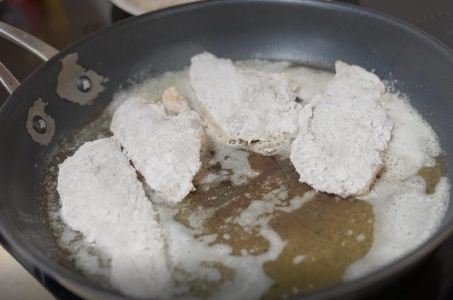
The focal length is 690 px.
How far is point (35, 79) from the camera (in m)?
0.455
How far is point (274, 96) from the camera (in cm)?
46.9
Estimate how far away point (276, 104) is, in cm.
46.5
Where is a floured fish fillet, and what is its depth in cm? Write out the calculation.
Position in the image: (343, 133)
Endpoints: (327, 191), (359, 67)
Size in pixels = sqrt((359 - 327)^2 + (191 - 67)^2) = 128 px
Actual size ≈ 8.2 cm
Distance = focal length * actual size / size in pixels = 690 * 8.2 / 128 = 44.2 cm
